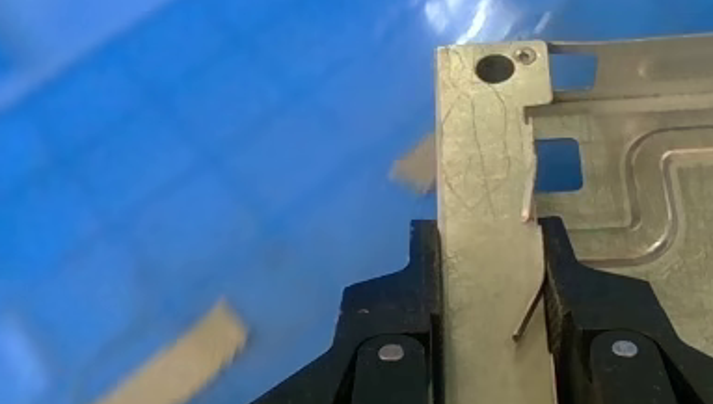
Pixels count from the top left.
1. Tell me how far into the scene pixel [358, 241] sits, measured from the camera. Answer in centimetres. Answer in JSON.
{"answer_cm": 25.3}
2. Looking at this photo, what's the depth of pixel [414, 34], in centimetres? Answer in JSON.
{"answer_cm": 29.2}
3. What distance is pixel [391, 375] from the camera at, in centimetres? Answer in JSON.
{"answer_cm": 11.6}
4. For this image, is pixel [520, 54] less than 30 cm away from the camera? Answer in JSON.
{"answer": true}
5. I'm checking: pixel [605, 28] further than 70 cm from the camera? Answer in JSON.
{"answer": false}
